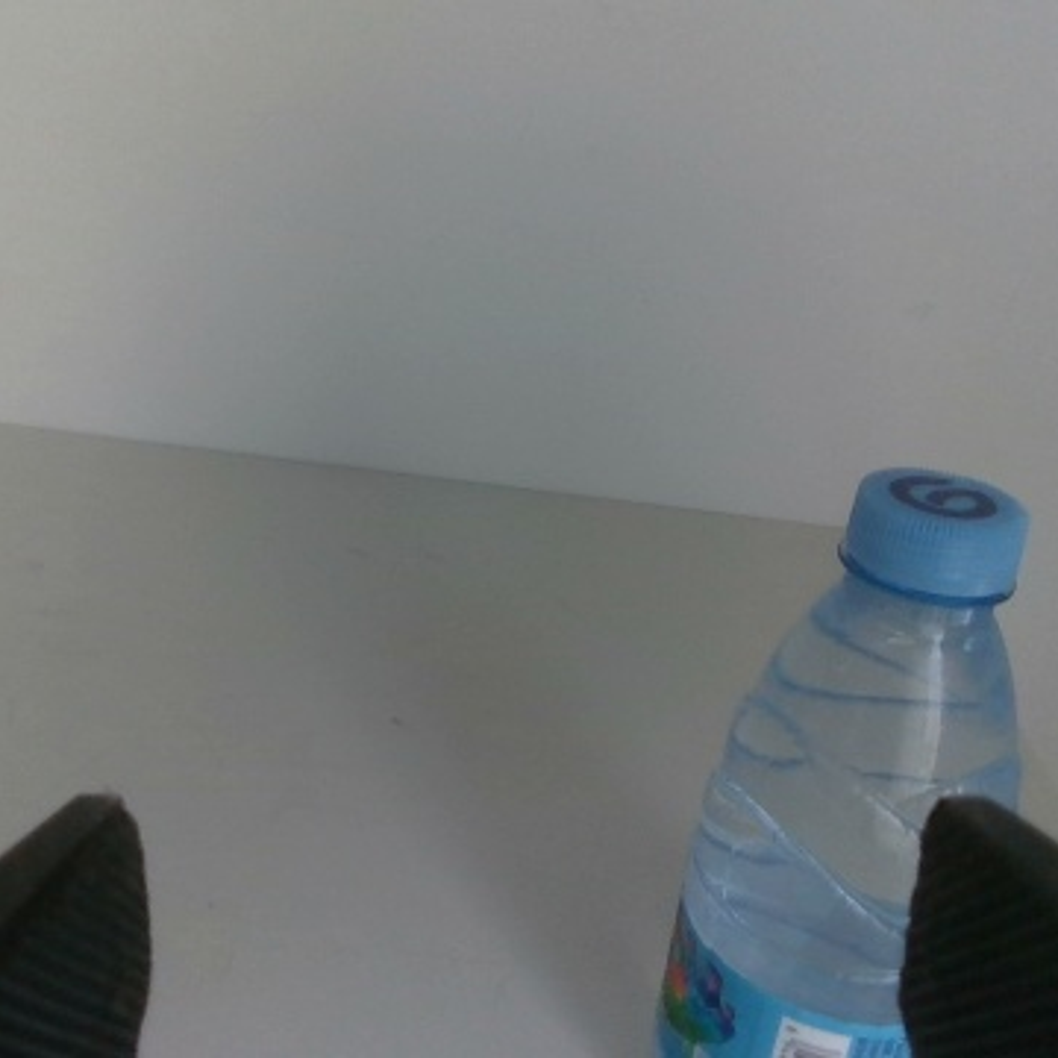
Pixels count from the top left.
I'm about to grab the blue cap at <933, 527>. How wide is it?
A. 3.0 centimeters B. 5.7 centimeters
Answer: A.
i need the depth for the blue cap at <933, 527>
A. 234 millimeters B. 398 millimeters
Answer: A.
